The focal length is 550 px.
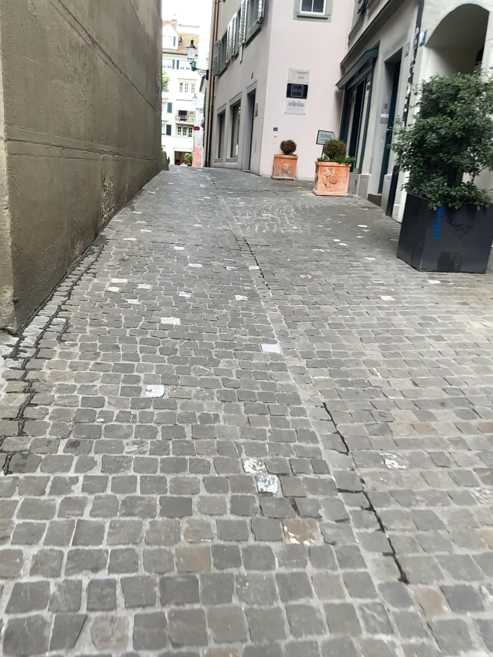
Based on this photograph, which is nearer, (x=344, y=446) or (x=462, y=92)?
(x=344, y=446)

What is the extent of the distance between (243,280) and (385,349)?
145 centimetres

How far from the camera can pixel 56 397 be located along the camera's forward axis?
231 centimetres

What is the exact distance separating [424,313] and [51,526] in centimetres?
282

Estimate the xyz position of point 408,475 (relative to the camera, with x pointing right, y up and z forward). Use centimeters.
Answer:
(62, -59, 209)

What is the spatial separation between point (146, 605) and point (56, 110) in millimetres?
3043

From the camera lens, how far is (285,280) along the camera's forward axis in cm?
435

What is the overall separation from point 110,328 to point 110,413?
2.93ft

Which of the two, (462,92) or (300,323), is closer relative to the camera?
(300,323)

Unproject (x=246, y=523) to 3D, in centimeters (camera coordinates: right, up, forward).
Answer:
(0, -65, 176)

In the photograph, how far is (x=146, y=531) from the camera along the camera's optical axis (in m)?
1.68

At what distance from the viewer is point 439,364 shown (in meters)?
2.98

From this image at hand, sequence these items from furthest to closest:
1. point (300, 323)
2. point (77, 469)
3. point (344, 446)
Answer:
point (300, 323) → point (344, 446) → point (77, 469)

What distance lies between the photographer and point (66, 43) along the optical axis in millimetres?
3732

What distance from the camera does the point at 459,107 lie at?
422 cm

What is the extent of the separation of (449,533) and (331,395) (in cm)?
93

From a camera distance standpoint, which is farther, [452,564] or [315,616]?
[452,564]

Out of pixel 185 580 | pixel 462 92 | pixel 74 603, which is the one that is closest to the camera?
pixel 74 603

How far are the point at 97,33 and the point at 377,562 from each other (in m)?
4.94

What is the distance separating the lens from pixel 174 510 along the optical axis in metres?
1.78

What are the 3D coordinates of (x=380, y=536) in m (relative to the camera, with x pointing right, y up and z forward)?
(0.44, -0.71, 1.79)

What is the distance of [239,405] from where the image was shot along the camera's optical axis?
246 centimetres

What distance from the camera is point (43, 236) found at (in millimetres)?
3131
